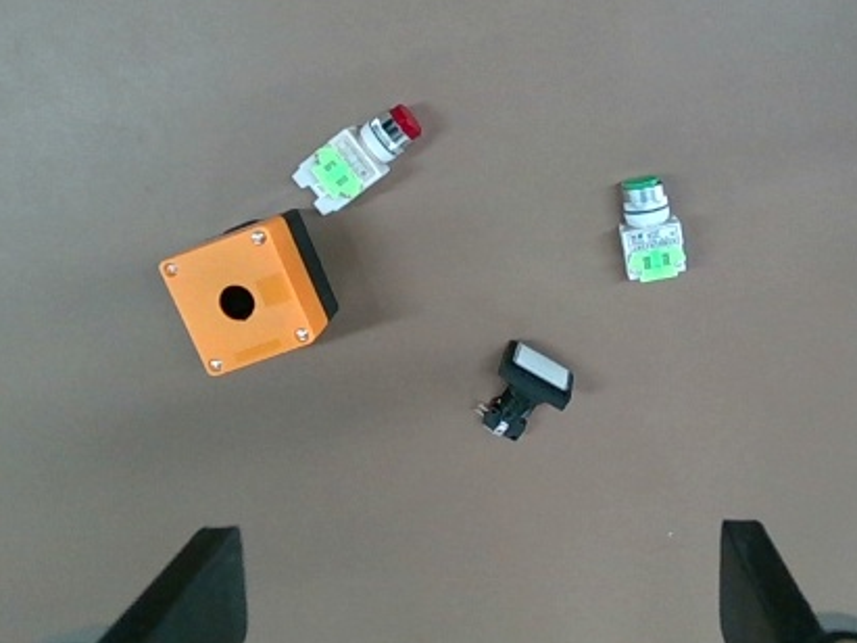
* **width (the orange box):** 88 millimetres
